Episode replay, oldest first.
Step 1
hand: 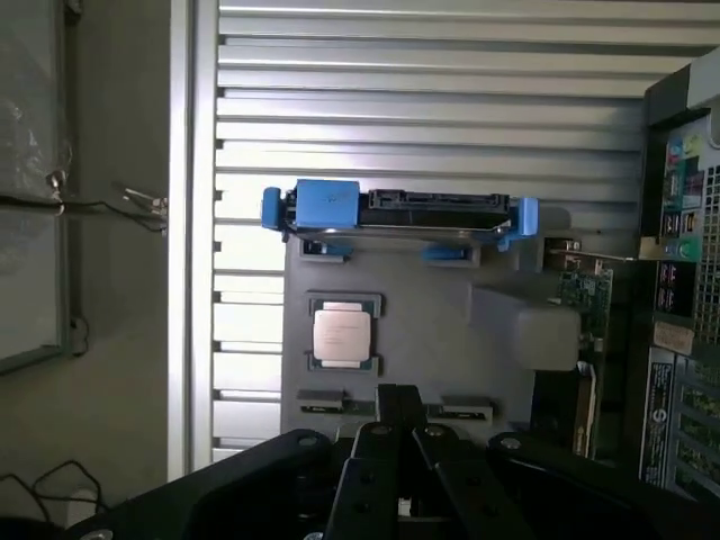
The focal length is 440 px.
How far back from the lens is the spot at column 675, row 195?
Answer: 30.7 cm
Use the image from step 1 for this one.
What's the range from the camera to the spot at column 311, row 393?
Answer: 33.8 cm
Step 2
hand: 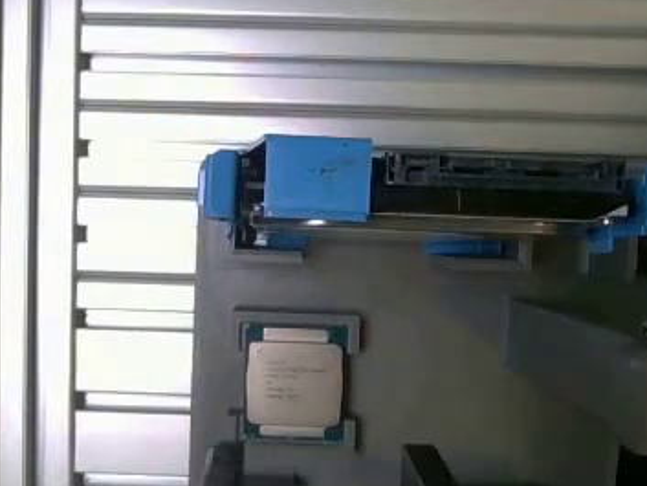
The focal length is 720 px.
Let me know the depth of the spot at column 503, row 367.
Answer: 33.8 cm
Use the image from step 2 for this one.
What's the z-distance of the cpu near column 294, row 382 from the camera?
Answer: 31.7 cm
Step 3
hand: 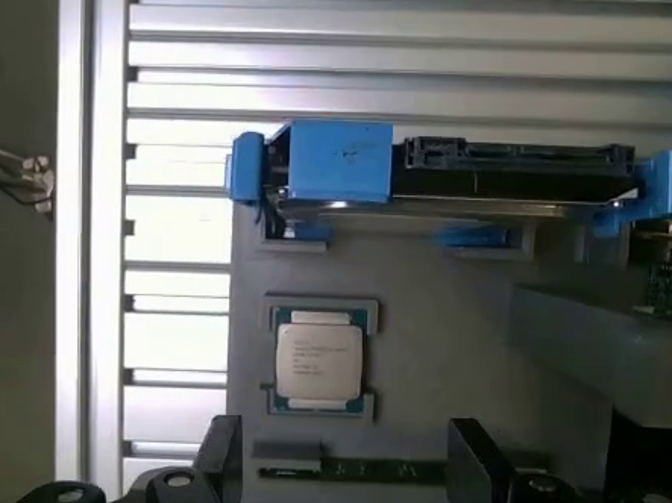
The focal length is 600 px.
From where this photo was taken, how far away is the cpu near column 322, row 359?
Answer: 29.3 cm
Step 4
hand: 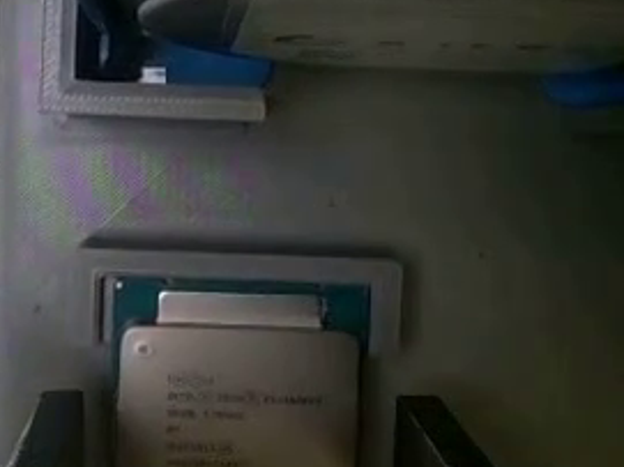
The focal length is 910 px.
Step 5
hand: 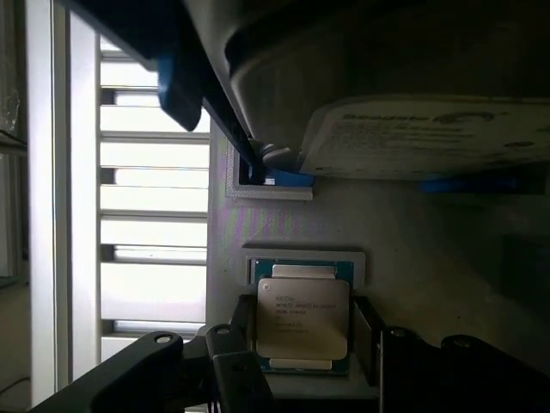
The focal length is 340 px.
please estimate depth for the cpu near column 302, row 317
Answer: 14.8 cm
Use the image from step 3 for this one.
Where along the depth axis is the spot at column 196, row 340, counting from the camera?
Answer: 31.2 cm
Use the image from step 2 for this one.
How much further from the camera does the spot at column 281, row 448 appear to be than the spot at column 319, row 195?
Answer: 15.4 cm
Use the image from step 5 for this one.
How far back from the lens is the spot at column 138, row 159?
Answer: 17.3 cm
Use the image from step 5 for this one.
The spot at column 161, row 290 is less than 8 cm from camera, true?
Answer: no
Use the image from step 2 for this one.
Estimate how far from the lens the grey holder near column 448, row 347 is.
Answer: 33.5 cm
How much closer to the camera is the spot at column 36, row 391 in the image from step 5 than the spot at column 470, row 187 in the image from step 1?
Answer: 16.6 cm
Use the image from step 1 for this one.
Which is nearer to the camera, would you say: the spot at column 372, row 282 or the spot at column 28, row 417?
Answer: the spot at column 372, row 282
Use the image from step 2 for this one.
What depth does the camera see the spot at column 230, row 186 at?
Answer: 17.1 cm
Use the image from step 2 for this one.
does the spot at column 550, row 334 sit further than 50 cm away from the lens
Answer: no
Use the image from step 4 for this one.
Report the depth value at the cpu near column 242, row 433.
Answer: 16.0 cm
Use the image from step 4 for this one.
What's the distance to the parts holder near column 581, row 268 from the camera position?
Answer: 17.9 cm
